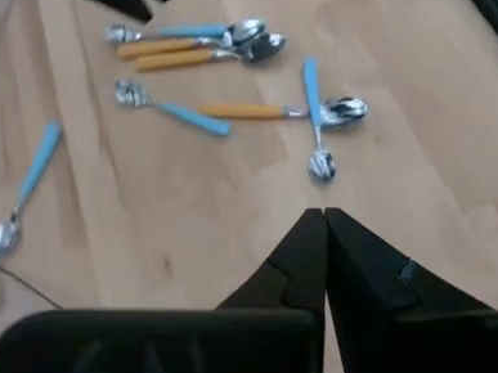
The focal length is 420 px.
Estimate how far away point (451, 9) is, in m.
0.531
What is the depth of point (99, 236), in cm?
44.2
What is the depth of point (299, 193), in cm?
44.8
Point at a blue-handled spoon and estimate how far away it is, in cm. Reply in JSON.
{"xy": [5, 233], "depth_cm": 43.7}
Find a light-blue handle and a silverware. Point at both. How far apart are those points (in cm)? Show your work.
Light-blue handle: pixel (52, 136), depth ≈ 48.3 cm
Silverware: pixel (321, 162), depth ≈ 44.6 cm
Difference across the image ≈ 31.2 cm
Depth difference = 48.3 − 44.6 = 3.7 cm
Total distance = √(difference across the image² + depth difference²) = √(31.2² + 3.7²) = 31.4 cm
